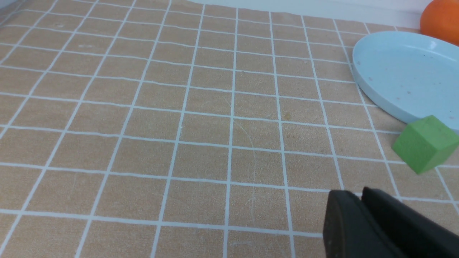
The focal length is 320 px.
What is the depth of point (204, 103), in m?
0.326
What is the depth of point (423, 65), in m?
0.437
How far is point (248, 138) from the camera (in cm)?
29.9
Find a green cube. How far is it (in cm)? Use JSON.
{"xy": [425, 143], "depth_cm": 27.8}
